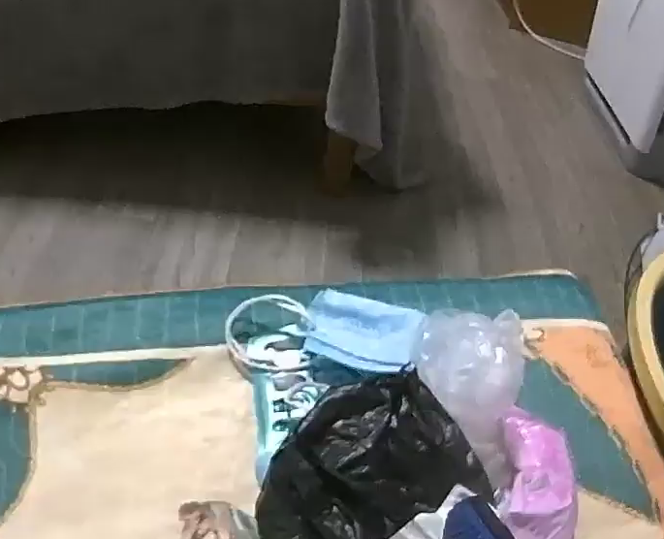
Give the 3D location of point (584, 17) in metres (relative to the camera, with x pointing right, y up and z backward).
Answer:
(0.720, 0.696, -1.447)

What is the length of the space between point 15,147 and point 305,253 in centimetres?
55.2

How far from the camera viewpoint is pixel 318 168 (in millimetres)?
926

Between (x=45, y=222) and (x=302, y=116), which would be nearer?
(x=45, y=222)

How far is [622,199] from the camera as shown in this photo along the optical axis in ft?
3.24

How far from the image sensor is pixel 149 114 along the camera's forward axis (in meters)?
1.00

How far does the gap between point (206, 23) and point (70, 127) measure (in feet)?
1.34

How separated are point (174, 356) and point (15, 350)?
0.11m

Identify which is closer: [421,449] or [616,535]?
[421,449]

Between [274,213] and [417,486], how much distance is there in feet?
2.01

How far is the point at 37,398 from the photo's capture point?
1.068 feet

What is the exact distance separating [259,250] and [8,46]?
461 mm

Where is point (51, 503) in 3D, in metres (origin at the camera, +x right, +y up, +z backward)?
(-0.152, -0.129, -0.285)

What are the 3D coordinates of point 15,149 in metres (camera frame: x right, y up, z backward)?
(-0.528, 0.220, -0.908)

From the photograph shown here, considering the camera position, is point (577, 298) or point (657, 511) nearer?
point (657, 511)

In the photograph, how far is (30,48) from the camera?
2.340 feet

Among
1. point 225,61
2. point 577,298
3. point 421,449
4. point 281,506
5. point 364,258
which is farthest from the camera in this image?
point 364,258

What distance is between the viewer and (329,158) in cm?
83.5

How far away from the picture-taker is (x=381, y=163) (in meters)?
0.85

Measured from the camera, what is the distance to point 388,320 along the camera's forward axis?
1.176 ft

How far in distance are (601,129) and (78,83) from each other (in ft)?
3.33

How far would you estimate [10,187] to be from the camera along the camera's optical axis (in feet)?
2.74

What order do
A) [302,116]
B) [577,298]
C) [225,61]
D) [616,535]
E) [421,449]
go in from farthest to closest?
[302,116], [225,61], [577,298], [616,535], [421,449]
